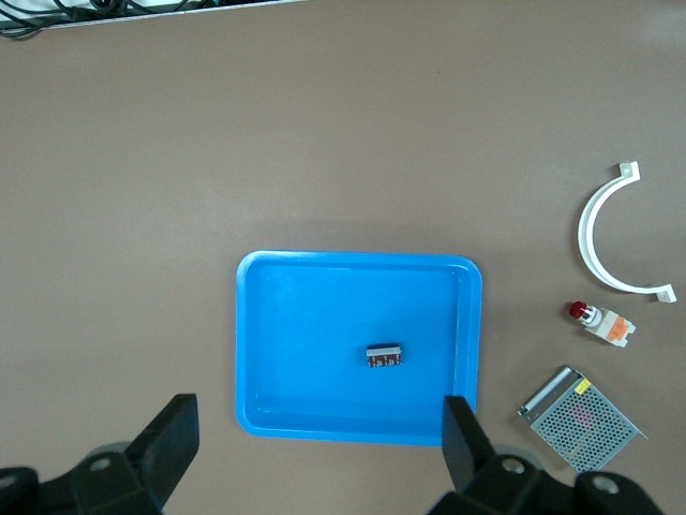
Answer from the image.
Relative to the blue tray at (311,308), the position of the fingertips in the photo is lower.
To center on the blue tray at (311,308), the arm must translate left.
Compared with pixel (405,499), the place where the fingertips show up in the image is higher.
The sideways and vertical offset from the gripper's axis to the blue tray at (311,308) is 4.1 cm left and 4.2 cm down.
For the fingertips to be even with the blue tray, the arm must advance 43.1 cm.
